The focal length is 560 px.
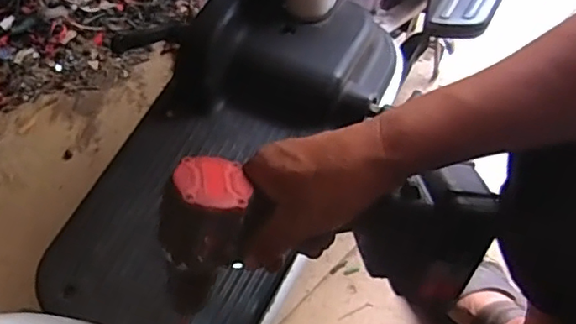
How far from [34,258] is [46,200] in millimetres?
107

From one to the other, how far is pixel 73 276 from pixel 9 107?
1.974 feet

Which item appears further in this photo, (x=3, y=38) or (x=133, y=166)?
(x=3, y=38)

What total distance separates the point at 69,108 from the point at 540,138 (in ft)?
2.833

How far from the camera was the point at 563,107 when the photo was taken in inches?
13.76

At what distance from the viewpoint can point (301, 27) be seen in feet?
2.046

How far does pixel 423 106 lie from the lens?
36.5cm

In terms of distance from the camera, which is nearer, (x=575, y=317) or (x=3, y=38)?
(x=575, y=317)

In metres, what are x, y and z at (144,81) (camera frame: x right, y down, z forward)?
(-0.275, -0.154, 1.068)

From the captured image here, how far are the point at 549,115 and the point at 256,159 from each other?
0.633 ft

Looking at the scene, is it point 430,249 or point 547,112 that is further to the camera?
point 430,249

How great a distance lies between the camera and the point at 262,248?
0.416 metres

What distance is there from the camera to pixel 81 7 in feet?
3.586

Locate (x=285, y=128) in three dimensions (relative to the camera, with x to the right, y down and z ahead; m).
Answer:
(-0.003, -0.036, 0.608)

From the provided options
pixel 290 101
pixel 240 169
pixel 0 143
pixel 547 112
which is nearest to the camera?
pixel 547 112

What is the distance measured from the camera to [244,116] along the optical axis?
24.17 inches

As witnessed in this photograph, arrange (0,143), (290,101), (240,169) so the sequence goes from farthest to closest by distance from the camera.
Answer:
1. (0,143)
2. (290,101)
3. (240,169)

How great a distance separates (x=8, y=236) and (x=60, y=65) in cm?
34.4

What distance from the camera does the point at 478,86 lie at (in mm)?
360

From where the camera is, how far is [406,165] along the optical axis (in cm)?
37.4

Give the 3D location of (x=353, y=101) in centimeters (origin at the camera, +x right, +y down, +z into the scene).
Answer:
(6.9, -6.3, 60.2)

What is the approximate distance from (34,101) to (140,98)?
195 mm

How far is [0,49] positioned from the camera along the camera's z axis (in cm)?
107.0
